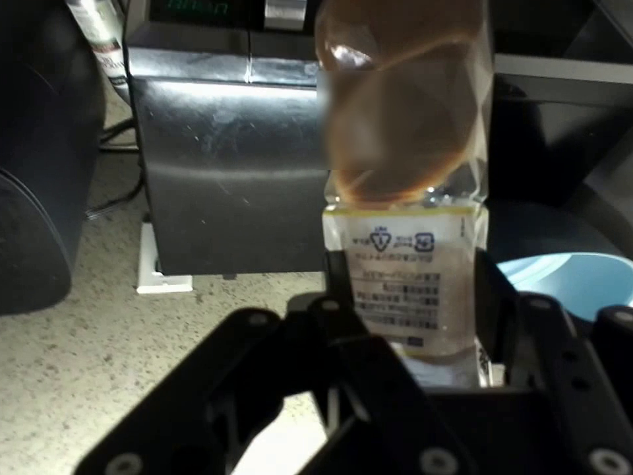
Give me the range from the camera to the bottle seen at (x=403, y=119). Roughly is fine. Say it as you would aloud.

Sixteen centimetres

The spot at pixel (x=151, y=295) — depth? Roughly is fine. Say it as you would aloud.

Sixty-six centimetres

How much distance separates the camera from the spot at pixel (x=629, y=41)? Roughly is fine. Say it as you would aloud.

Forty-eight centimetres

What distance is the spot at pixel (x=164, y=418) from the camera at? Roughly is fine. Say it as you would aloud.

Nine centimetres

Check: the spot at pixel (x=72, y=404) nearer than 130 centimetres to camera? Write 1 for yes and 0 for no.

1

